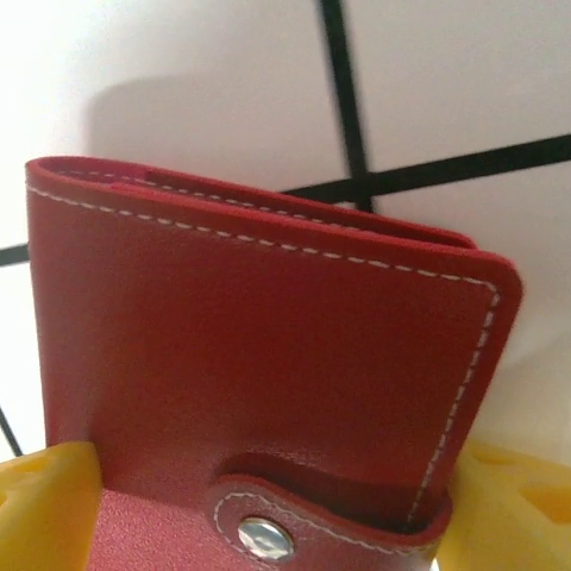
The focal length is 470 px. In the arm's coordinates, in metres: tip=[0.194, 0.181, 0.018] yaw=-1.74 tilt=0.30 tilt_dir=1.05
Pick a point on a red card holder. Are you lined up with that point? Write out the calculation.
Red card holder: at (274, 357)
Going straight down, the gripper lands at: (258, 463)
Offset right in the image ≈ 0.006 m
Offset up in the image ≈ 0.032 m
Image right, in the arm's axes = (cos(yaw), sin(yaw)) = (cos(-1.74), sin(-1.74)) = (-0.168, -0.986)
Image up, in the arm's axes = (-sin(yaw), cos(yaw)) = (0.986, -0.168)
Move = offset right × image right + offset up × image up = 0.006 × (-0.168, -0.986) + 0.032 × (0.986, -0.168) = (0.031, -0.011) m
Goal = tip + move = (0.194, 0.181) + (0.031, -0.011) = (0.225, 0.170) m
Length of the move = √(0.031² + (-0.011)²) = 0.033 m
Lined up (within 0.02 m)? 0.033 ≥ 0.02, so no
